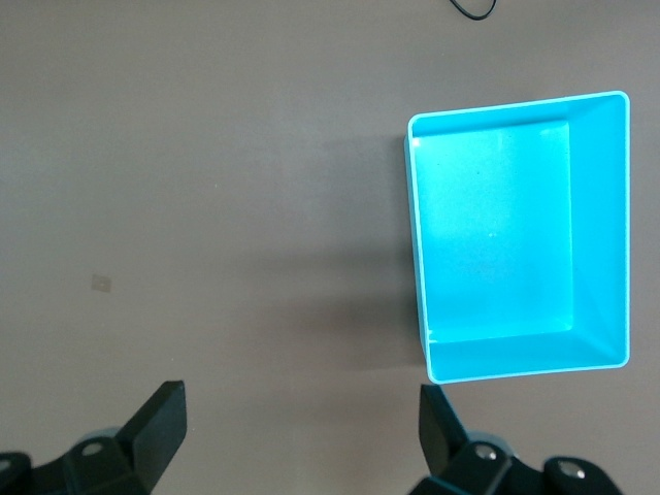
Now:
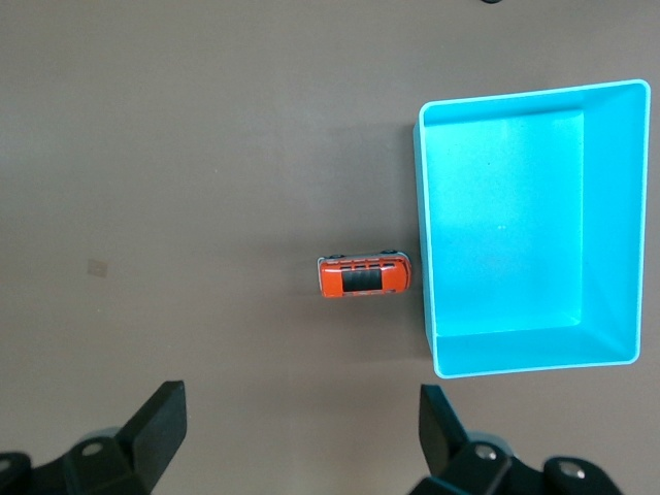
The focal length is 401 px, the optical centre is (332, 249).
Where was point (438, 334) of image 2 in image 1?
[431, 341]
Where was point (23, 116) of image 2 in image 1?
[28, 136]
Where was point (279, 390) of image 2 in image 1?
[280, 398]
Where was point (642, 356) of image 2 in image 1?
[633, 359]
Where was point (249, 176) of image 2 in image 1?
[246, 190]
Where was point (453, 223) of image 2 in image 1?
[445, 232]
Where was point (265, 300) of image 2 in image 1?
[264, 310]
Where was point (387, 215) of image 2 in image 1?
[381, 225]
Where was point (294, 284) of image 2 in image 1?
[292, 294]
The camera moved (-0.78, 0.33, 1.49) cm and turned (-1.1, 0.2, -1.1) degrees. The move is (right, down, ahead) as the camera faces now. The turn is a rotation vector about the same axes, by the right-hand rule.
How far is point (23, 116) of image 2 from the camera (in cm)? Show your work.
In image 1: (28, 136)
Lens distortion: small
With the camera's turn undone = (28, 136) rotated by (1.1, -0.2, 1.1) degrees = (26, 121)
Parallax in y = 121 - 116 = 5 px, too small to triangulate
Estimated depth: about 53.7 cm
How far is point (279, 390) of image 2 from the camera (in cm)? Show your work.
In image 1: (280, 398)
Lens distortion: small
With the camera's turn undone = (280, 398) rotated by (1.1, -0.2, 1.1) degrees = (276, 388)
Parallax in x = 276 - 279 = -3 px, too small to triangulate
Estimated depth: about 59.0 cm
